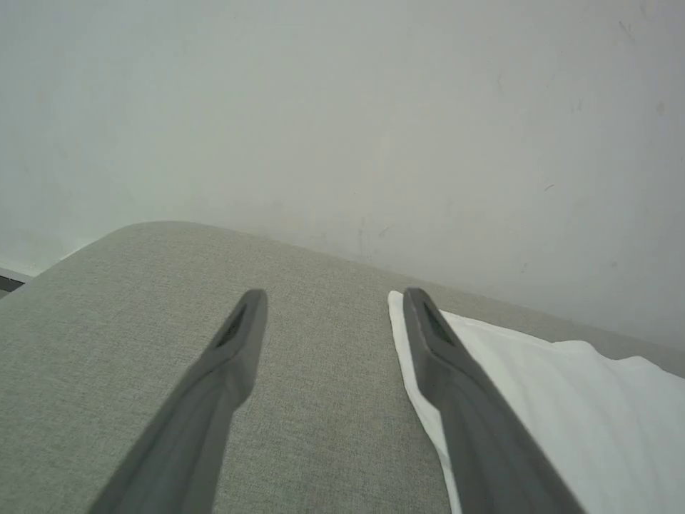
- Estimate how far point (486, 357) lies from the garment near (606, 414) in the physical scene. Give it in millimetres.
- 99 mm.
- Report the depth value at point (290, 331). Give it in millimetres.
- 293 mm.
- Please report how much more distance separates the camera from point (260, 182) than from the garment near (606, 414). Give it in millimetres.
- 282 mm.
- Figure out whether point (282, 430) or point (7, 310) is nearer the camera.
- Point (282, 430).
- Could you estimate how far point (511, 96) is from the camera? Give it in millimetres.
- 439 mm.
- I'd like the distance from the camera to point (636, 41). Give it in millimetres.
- 388 mm.
